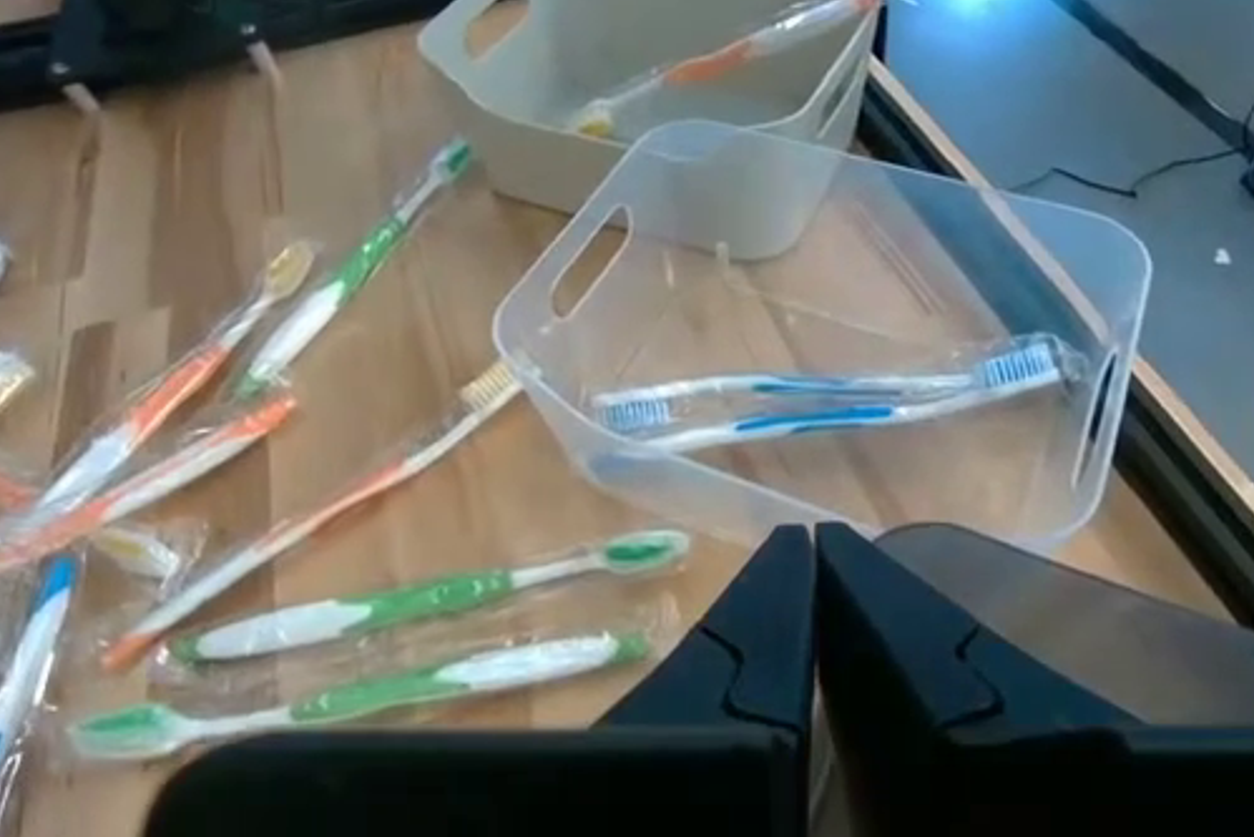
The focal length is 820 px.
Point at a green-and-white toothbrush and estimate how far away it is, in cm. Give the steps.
Location: (340, 617)
Edge pixels: (173, 653), (689, 542)
Apparent size = √((689 − 173)² + (653 − 542)²) = 528 px
Real size ≈ 18.4 cm
Distance from the camera = focal length × real size / apparent size = 820 × 18.4 / 528 = 28.6 cm
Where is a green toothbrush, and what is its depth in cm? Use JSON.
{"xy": [312, 312], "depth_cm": 37.8}
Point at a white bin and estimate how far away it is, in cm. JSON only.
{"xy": [624, 13], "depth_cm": 45.7}
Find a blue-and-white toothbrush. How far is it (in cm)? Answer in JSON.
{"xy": [21, 687], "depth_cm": 27.0}
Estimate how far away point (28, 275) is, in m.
0.407
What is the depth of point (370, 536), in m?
0.311
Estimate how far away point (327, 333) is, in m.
0.376
